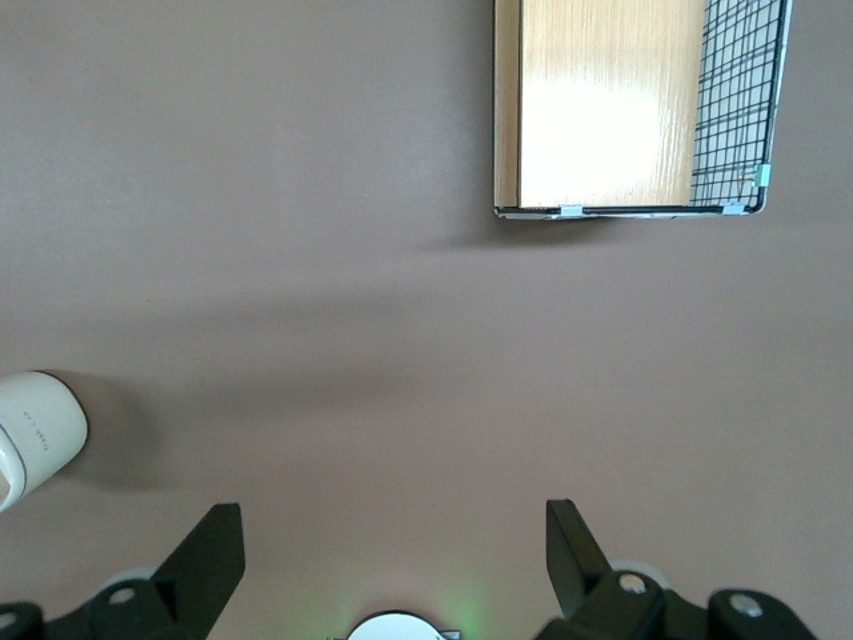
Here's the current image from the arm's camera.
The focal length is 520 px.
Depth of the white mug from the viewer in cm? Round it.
56 centimeters

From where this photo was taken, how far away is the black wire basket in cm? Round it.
39 centimeters

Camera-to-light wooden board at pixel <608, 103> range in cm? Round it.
44 centimeters

